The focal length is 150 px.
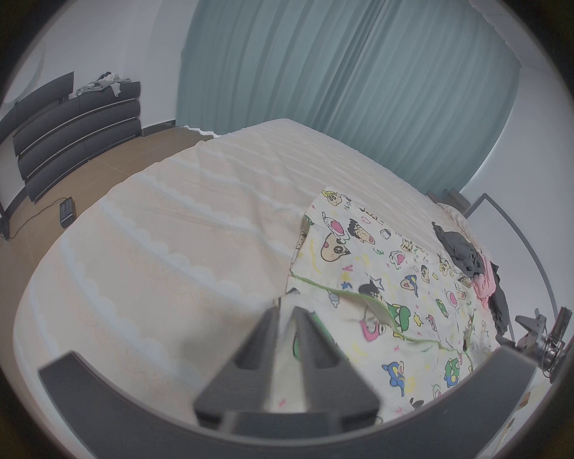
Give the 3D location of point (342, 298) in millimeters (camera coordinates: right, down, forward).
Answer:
(62, 76, 157)

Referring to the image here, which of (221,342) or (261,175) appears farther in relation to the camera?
(261,175)

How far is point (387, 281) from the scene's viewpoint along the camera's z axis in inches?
7.88

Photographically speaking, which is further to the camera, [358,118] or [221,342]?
[358,118]

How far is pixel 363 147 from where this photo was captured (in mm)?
1217

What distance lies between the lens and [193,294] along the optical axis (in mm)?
118

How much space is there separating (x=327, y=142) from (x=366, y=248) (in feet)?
2.470

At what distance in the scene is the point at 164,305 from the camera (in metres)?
0.102

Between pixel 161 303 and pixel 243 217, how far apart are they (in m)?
0.135

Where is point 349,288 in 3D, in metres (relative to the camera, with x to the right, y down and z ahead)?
(0.068, 0.063, 0.152)

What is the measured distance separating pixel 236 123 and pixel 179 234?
1.661 meters

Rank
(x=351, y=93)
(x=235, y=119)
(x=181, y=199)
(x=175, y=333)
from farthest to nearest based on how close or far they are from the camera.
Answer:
(x=235, y=119) → (x=351, y=93) → (x=181, y=199) → (x=175, y=333)

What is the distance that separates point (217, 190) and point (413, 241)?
0.453m

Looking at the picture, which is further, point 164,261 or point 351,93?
point 351,93

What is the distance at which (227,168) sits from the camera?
0.268 metres

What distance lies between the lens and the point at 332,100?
3.366ft

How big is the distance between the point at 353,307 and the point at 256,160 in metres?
0.331

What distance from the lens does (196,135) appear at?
4.620 feet

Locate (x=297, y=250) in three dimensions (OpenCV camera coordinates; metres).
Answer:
(0.014, 0.026, 0.185)

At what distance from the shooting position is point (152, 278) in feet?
0.365

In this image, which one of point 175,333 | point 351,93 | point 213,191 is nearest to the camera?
point 175,333

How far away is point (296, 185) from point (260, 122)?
54.77 inches

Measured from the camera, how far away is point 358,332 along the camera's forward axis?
4.65 inches
